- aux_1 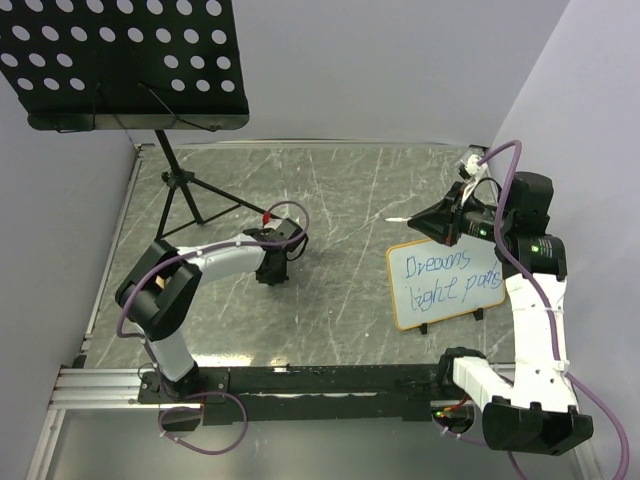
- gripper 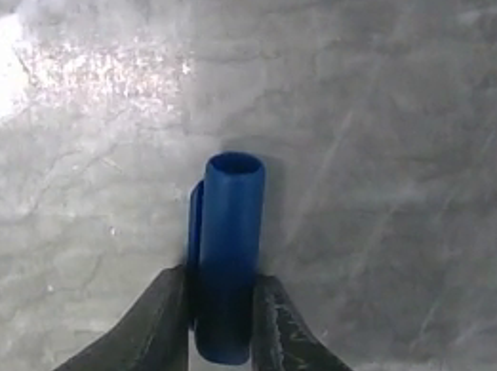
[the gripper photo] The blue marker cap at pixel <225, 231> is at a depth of 5.5 inches.
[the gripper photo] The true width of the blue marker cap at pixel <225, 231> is 0.6 inches.
